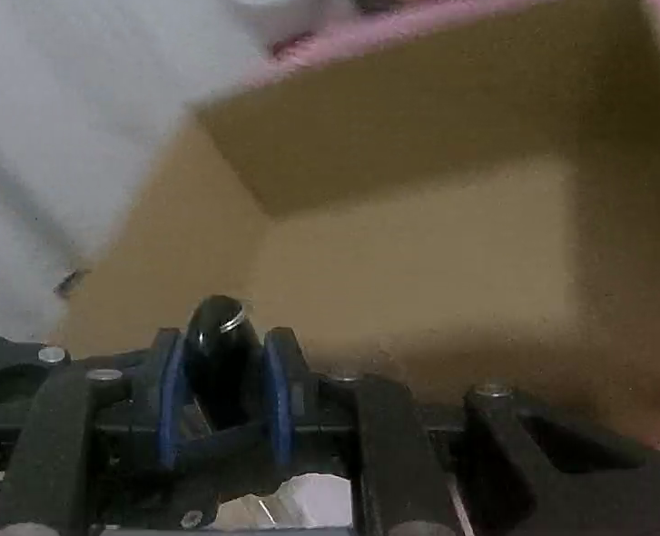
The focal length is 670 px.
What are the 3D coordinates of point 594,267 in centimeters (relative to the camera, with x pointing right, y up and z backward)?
(13.7, -0.2, -33.6)

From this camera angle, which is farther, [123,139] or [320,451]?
[123,139]

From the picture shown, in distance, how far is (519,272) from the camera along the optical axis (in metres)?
0.36

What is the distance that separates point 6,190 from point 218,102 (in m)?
1.01

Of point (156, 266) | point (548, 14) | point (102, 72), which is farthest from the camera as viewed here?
point (102, 72)

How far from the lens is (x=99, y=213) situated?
144.4cm

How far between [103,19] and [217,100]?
1120mm

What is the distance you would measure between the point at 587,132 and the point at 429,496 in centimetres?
37.4

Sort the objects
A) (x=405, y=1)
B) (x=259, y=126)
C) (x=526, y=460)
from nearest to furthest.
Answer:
(x=526, y=460) < (x=259, y=126) < (x=405, y=1)

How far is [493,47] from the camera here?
1.224 ft

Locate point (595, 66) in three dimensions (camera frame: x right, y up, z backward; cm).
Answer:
(15.7, 11.0, -36.4)

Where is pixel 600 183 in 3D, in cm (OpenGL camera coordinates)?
(15.7, 4.5, -37.3)

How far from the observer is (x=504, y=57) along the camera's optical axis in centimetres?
37.6

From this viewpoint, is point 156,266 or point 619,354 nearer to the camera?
point 619,354

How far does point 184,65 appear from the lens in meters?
1.59

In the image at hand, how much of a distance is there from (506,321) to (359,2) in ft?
3.41

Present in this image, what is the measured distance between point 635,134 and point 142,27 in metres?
1.39

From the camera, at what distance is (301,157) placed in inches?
18.28

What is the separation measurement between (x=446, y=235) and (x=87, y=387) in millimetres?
336

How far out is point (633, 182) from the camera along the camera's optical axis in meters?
0.36

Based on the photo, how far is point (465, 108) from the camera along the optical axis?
16.02 inches

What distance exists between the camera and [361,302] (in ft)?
1.33

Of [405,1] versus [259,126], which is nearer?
[259,126]
